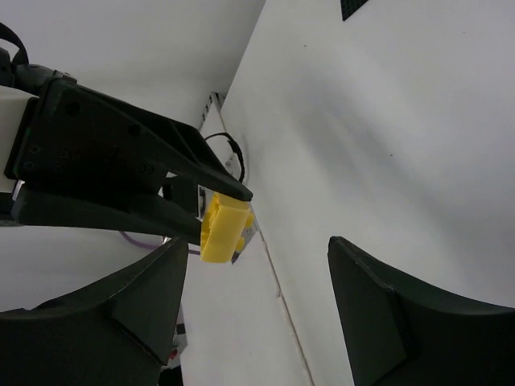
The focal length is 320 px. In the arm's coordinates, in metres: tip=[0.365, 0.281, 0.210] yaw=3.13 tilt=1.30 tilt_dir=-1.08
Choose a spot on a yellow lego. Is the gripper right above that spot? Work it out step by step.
Yellow lego: at (228, 216)
Where the gripper would land: (489, 240)
Gap right in the image ≈ -0.024 m
Gap up in the image ≈ 0.015 m
Image right, in the arm's axes = (cos(yaw), sin(yaw)) = (cos(3.13), sin(3.13)) = (-1.000, 0.012)
Image up, in the arm's axes = (-sin(yaw), cos(yaw)) = (-0.012, -1.000)
Move = gap right * image right + gap up * image up = -0.024 * (-1.000, 0.012) + 0.015 * (-0.012, -1.000) = (0.024, -0.015) m
New position = tip + move = (0.365, 0.281) + (0.024, -0.015) = (0.389, 0.266) m
Length of the move = sqrt(0.024^2 + (-0.015)^2) = 0.028 m
Lined up (within 0.02 m)? 0.028 >= 0.02, so no
